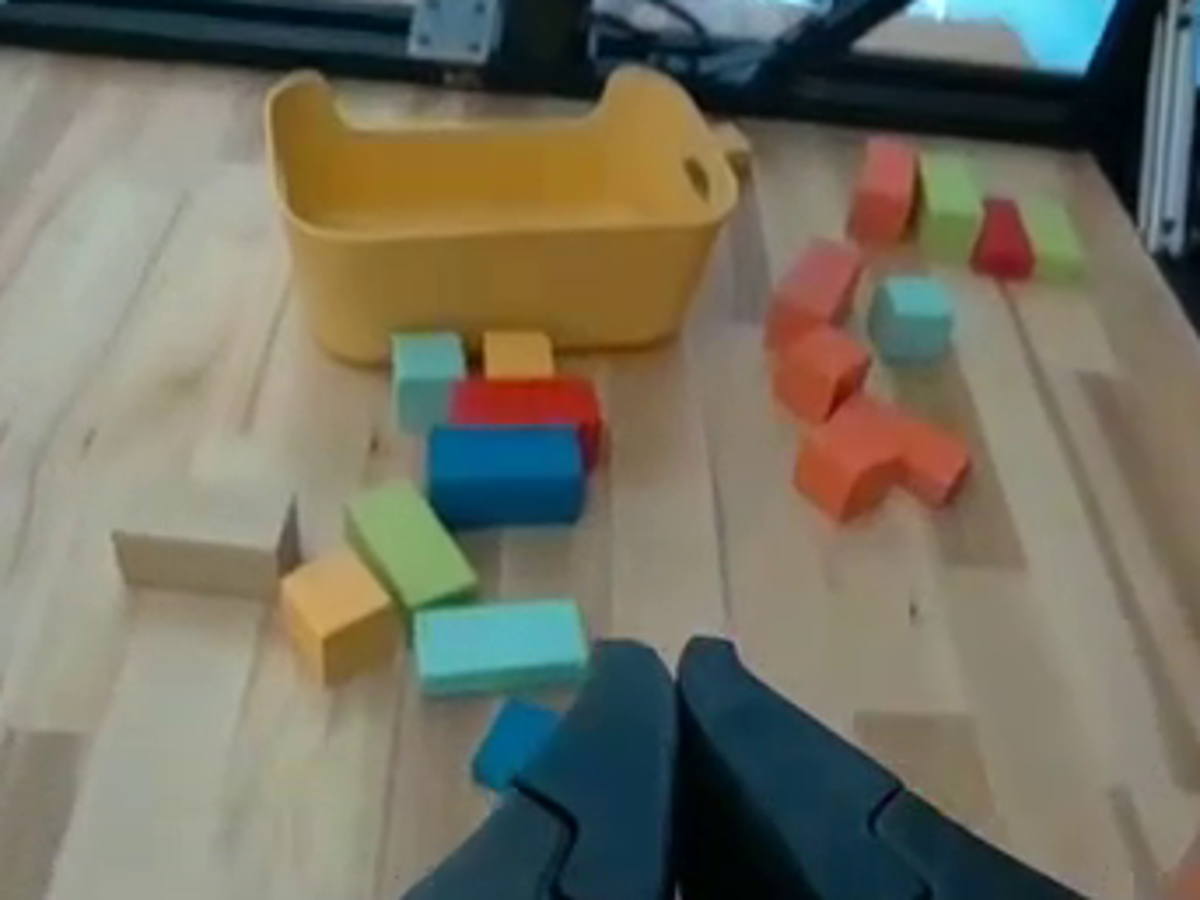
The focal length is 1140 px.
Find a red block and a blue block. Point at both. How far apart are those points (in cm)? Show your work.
Red block: pixel (558, 400), depth ~ 47.3 cm
Blue block: pixel (502, 478), depth ~ 44.2 cm
Difference in the image plane ~ 3.9 cm
Depth difference = 47.3 - 44.2 = 3.1 cm
Distance = sqrt(difference in the image plane**2 + depth difference**2) = sqrt(3.9**2 + 3.1**2) = 5.0 cm
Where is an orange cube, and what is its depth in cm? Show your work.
Position in the image: (820, 365)
Edge pixels: (785, 404), (852, 337)
Size in the image = sqrt((852 - 785)**2 + (404 - 337)**2) = 95 px
Physical size ~ 4.2 cm
Distance = focal length * physical size / size in the image = 1140 * 4.2 / 95 = 50.4 cm
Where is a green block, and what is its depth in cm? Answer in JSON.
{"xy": [393, 530], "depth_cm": 43.3}
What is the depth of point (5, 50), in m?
0.679
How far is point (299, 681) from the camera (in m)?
0.401
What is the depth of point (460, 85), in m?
0.699
